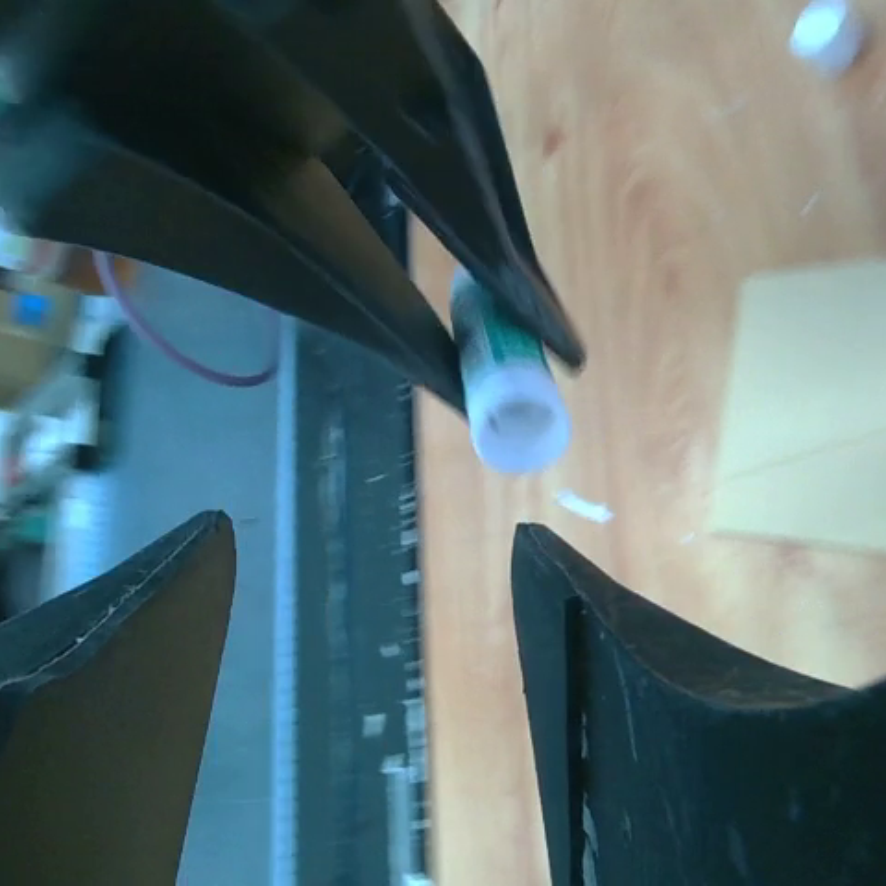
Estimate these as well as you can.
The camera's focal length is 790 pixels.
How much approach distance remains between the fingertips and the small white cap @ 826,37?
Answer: about 9.4 inches
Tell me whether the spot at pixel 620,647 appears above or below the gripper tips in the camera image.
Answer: below
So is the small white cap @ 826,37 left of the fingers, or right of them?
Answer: right
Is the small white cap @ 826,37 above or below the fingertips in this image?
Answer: above
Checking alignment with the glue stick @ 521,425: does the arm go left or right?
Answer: right
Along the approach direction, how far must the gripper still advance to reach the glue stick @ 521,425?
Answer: about 0.7 inches
